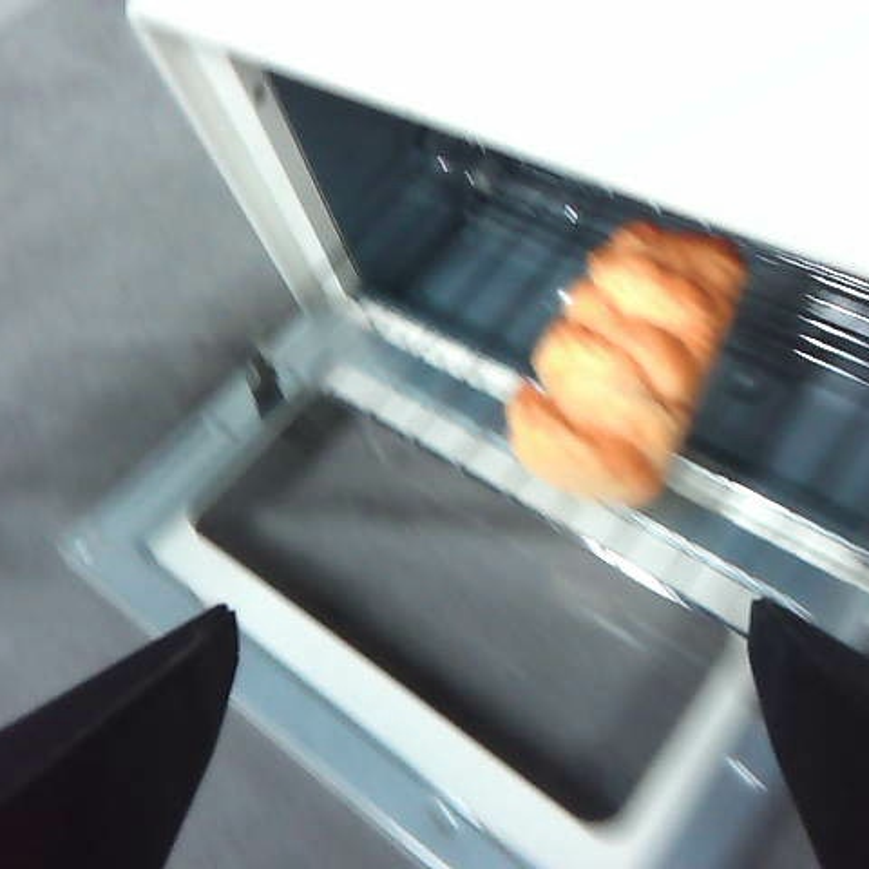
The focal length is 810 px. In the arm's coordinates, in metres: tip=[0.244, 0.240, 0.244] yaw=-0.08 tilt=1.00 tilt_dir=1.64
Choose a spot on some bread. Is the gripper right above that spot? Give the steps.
Bread: at (639, 355)
Where the gripper would land: (618, 851)
Error right in the image: about 0.027 m
Error up in the image: about 0.132 m
Image right, in the arm's axes = (cos(yaw), sin(yaw)) = (cos(-0.08), sin(-0.08)) = (0.997, -0.080)
Image up, in the arm's axes = (-sin(yaw), cos(yaw)) = (0.080, 0.997)
Move = error right * image right + error up * image up = 0.027 * (0.997, -0.080) + 0.132 * (0.080, 0.997) = (0.037, 0.129) m
Goal = tip + move = (0.244, 0.240) + (0.037, 0.129) = (0.281, 0.369) m
Distance to move = sqrt(0.037^2 + 0.129^2) = 0.134 m
Lined up (within 0.02 m)? 0.134 >= 0.02, so no
